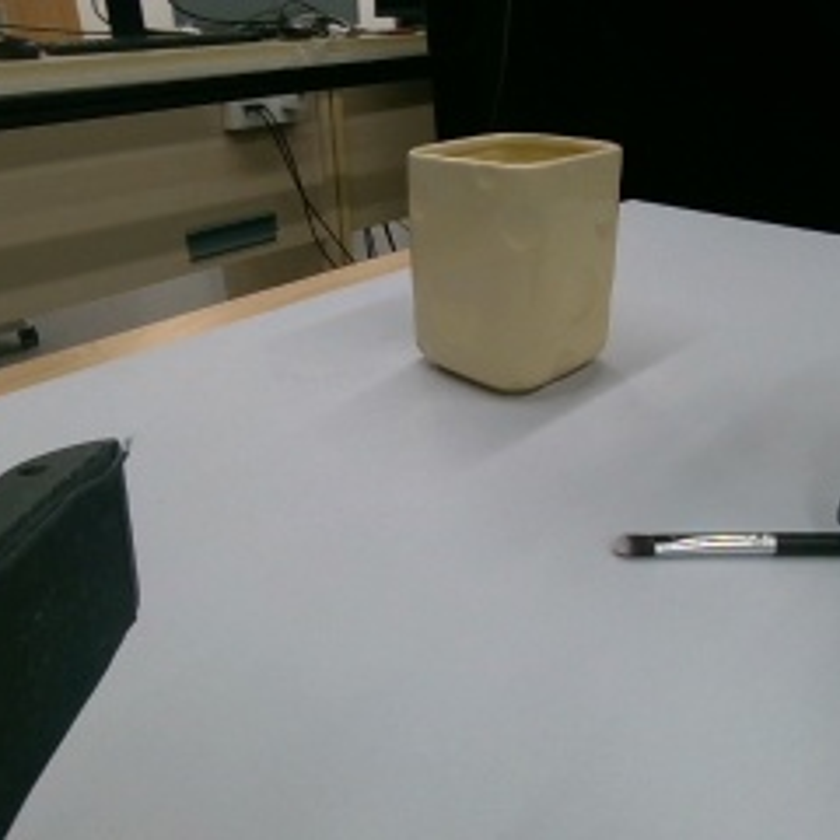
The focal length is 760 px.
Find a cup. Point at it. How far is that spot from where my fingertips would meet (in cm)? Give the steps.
Where the fingertips would meet: pixel (479, 470), depth ≈ 11.4 cm
Cup: pixel (512, 194), depth ≈ 31.8 cm
Forward = object depth − fingertip depth = 31.8 − 11.4 = 20.4 cm
Right of the fingertips ≈ 3.2 cm
Down from the fingertips ≈ -10.2 cm
Distance = √(forward² + right² + down²) = √(20.4² + 3.2² + (-10.2)²) = 23.0 cm
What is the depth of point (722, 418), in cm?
34.3
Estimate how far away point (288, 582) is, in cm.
25.7
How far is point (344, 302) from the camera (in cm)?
50.4
